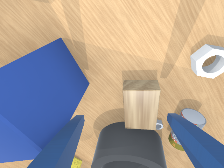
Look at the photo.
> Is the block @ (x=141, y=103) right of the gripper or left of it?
Right
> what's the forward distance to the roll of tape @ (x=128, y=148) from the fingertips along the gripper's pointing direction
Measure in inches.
0.7 inches
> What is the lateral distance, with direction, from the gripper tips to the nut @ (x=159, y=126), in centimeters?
5.3 centimeters to the right
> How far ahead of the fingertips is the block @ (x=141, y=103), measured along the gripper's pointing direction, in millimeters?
19 millimeters
